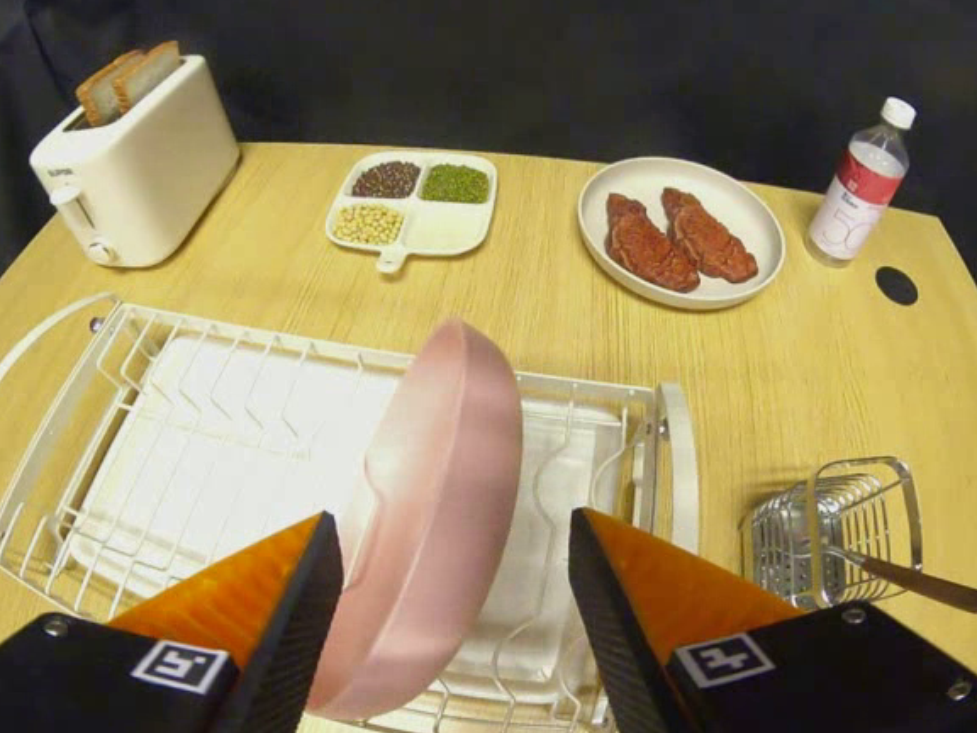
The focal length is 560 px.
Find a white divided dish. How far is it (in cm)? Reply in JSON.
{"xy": [414, 204], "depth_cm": 50.2}
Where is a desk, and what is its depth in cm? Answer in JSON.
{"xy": [809, 391], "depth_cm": 35.7}
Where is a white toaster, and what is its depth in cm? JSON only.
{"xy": [138, 162], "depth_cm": 40.4}
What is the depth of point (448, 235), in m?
0.476
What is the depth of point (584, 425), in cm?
34.0
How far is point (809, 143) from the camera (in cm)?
52.3
